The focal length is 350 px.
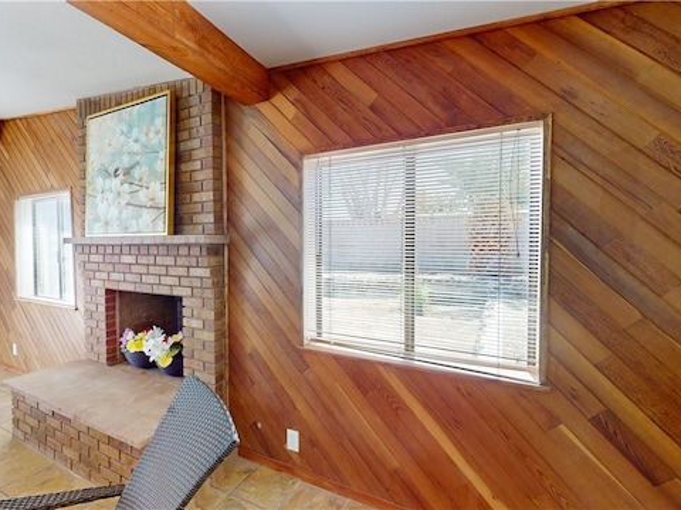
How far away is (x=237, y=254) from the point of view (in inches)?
91.5

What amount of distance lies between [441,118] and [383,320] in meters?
1.13

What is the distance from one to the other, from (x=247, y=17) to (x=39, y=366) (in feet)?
12.9

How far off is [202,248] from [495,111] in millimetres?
1841

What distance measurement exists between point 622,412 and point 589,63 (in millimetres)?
1535

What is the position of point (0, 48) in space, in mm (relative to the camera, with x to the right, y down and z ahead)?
(-2065, -1253, 1923)

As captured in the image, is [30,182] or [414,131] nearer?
[414,131]

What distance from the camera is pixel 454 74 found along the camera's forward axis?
1.85m

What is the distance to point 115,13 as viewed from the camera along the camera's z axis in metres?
1.23

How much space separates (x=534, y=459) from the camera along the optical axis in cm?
177

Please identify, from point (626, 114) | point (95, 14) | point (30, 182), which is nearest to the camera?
point (95, 14)

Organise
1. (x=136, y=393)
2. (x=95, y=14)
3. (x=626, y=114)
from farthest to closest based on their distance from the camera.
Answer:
(x=136, y=393) > (x=626, y=114) > (x=95, y=14)

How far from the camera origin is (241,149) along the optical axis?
228 cm

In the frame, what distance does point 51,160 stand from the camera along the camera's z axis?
3133mm

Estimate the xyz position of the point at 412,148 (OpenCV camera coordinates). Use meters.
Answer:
(0.37, -0.57, 1.93)

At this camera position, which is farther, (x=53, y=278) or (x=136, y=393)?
(x=53, y=278)

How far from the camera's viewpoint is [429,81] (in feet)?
6.18

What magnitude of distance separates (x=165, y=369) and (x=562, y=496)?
2.50 m

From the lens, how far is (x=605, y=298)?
1.67 m

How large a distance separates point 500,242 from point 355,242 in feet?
2.43

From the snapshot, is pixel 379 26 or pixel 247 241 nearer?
pixel 379 26

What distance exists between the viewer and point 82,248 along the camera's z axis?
2.76 metres

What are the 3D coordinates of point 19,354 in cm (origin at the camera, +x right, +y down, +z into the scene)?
(-351, 109, 347)
